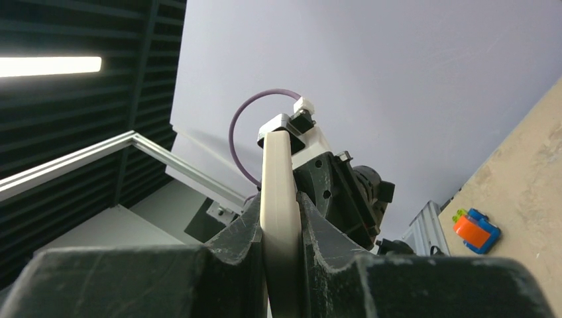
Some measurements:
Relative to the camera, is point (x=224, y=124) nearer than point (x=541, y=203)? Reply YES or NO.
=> NO.
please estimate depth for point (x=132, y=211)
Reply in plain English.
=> Measured from the camera, point (x=132, y=211) is 349.2cm away.
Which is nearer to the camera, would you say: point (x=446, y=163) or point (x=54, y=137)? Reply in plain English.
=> Looking at point (x=446, y=163) and point (x=54, y=137), what sits nearer the lens is point (x=446, y=163).
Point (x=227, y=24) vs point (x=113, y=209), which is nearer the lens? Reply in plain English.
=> In the comparison between point (x=227, y=24) and point (x=113, y=209), the closer to the camera is point (x=227, y=24).
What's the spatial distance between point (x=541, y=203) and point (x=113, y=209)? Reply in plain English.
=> Going straight from point (x=541, y=203) to point (x=113, y=209) covers 368.0cm.
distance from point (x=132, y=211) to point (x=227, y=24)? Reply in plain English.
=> A straight line from point (x=132, y=211) to point (x=227, y=24) would be 329.9cm long.
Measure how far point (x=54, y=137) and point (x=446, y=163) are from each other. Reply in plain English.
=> As the crow flies, point (x=54, y=137) to point (x=446, y=163) is 261.1cm.
